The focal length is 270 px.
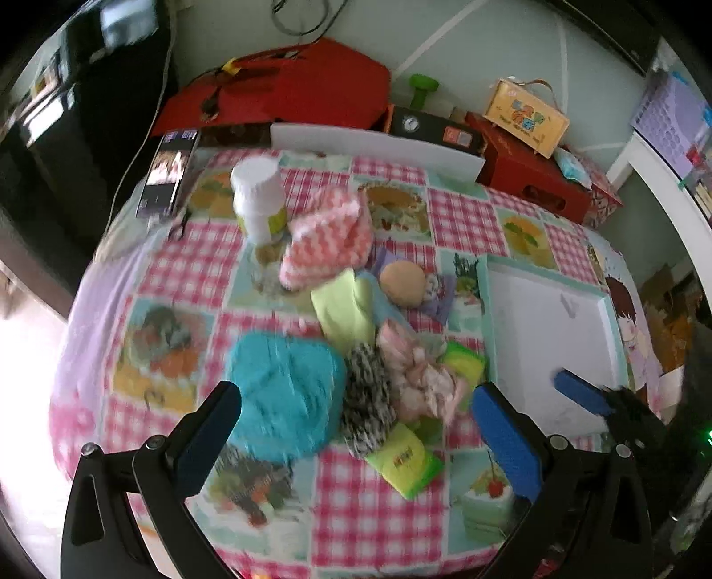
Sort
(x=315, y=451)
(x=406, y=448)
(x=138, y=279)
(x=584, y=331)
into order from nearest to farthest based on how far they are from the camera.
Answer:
1. (x=315, y=451)
2. (x=406, y=448)
3. (x=138, y=279)
4. (x=584, y=331)

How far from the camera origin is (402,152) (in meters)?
0.435

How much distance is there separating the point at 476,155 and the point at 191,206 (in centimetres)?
51.0

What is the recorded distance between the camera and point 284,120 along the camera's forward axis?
15.95 inches

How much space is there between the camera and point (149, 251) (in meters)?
0.288

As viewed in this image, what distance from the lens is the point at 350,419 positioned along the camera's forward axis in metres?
0.218

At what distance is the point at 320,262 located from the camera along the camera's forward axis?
0.262m

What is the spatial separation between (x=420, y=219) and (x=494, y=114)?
0.459 meters

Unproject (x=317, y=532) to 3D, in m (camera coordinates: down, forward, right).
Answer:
(0.202, 0.182, -0.033)

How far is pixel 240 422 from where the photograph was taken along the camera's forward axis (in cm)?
15.2

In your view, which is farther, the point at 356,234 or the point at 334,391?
the point at 356,234

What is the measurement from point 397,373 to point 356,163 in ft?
1.117

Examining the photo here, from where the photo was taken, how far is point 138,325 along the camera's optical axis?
0.241m

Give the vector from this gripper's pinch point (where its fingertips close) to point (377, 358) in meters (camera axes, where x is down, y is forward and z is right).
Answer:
(0.007, 0.084, 0.018)

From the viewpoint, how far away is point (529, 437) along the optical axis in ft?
0.214

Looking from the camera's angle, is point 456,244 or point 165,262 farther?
point 456,244

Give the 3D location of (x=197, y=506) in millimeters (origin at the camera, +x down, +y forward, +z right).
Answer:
(190, 176, -150)

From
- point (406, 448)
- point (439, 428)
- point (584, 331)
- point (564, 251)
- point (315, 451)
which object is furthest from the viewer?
point (564, 251)

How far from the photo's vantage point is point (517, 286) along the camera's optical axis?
1.092 ft

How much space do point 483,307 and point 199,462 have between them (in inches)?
12.43

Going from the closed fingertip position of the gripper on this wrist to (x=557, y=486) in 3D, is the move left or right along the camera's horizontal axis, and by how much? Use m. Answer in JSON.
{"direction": "right", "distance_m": 0.051}

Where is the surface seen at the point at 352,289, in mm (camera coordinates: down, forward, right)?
(-15, 243, -2)

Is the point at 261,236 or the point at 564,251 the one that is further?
the point at 564,251

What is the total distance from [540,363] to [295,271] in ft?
1.014

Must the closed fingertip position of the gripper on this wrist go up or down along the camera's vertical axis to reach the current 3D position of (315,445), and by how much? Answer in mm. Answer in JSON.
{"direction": "down", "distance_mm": 52}

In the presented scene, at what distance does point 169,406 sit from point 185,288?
0.446 feet

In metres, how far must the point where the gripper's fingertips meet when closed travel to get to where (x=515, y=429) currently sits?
0.079
